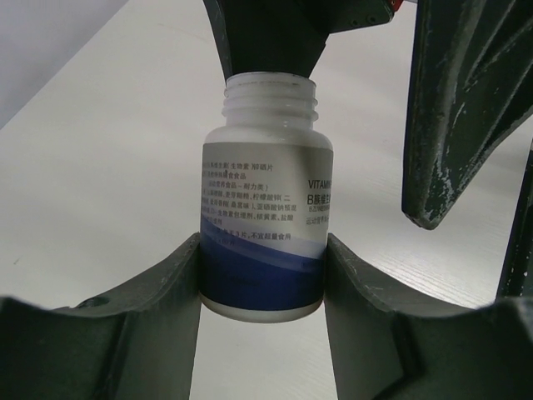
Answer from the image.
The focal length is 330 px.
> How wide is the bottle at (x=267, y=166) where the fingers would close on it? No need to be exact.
5 centimeters
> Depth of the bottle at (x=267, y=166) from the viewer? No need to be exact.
11 centimeters
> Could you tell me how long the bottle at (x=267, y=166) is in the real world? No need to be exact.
9 centimeters
